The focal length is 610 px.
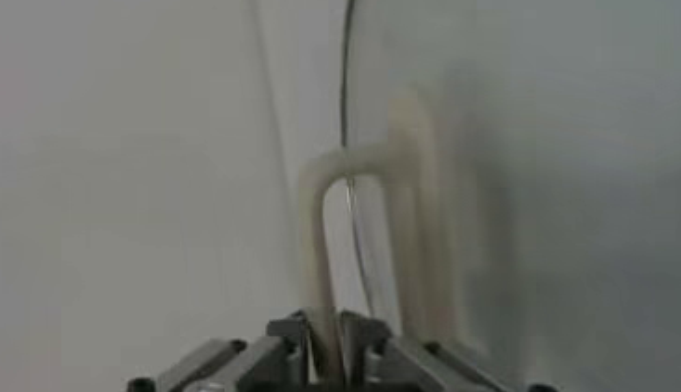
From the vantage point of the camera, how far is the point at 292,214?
0.535m

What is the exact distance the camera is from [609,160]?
171 millimetres

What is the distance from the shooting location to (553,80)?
181 millimetres

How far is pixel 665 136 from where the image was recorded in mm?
152

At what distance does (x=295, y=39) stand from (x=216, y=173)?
155mm

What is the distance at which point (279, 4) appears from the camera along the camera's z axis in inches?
16.91

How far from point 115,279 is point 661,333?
42.5cm

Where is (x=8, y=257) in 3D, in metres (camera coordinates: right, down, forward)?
(-0.268, 0.049, 0.475)

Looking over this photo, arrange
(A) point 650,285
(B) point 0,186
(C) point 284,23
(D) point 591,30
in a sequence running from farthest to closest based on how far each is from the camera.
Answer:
(B) point 0,186
(C) point 284,23
(A) point 650,285
(D) point 591,30

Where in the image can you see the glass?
(631, 110)

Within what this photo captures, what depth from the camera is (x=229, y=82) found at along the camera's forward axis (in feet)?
1.662

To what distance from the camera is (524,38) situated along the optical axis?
0.189m

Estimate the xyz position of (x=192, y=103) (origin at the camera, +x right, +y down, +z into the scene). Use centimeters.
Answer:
(-12.5, -7.8, 50.1)

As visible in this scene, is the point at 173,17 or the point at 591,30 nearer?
the point at 591,30

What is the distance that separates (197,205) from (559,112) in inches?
14.97

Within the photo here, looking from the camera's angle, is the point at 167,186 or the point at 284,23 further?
the point at 167,186

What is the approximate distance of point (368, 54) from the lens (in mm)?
299

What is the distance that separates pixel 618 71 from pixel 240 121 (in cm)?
38.9
